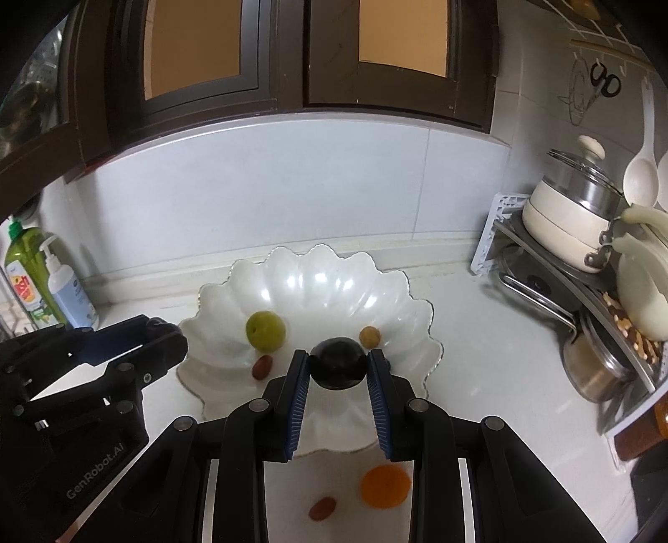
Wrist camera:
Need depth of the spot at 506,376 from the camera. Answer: 282mm
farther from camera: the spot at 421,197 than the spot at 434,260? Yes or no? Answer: no
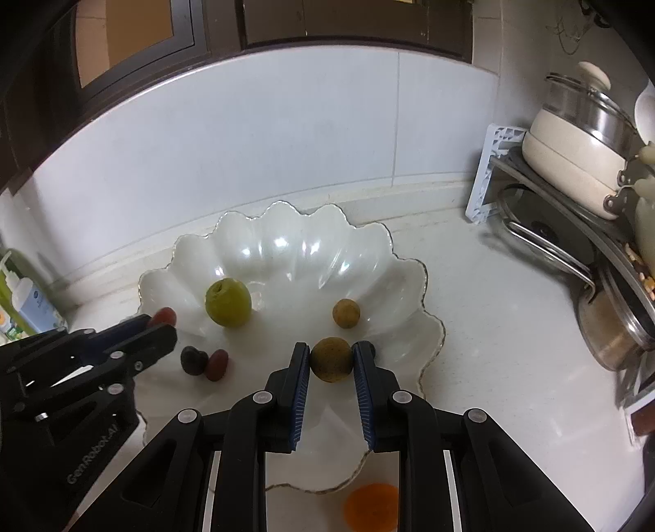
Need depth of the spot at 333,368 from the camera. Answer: 113mm
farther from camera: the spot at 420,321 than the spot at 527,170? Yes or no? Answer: no
